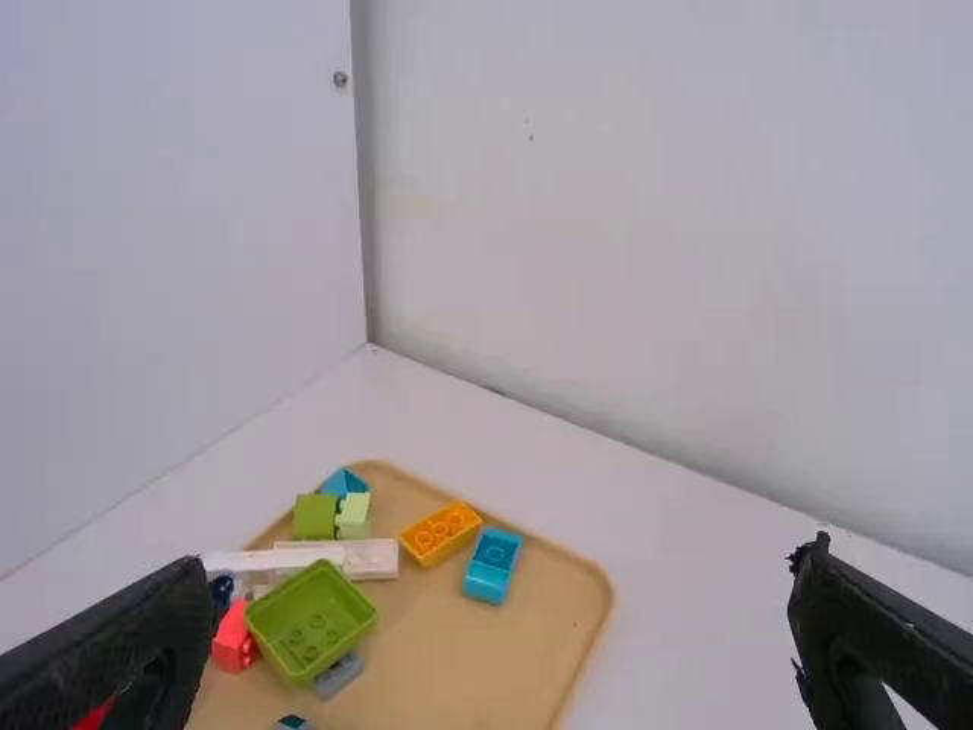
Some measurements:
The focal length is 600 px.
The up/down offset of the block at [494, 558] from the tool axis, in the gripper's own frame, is 26.0 centimeters down.
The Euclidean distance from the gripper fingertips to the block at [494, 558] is 38.0 centimeters.
